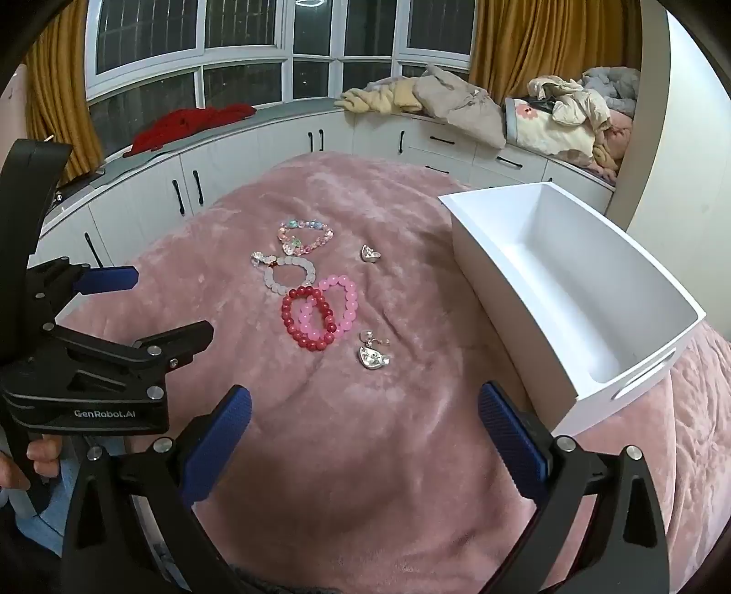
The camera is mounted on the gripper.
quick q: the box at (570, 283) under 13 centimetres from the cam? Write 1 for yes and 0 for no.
0

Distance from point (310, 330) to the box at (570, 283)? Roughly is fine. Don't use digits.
thirty-three centimetres

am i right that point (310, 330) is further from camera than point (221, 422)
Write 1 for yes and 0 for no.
1

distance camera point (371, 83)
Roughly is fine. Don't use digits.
one hundred forty-four centimetres

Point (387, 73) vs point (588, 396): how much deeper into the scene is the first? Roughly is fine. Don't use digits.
one hundred forty-seven centimetres

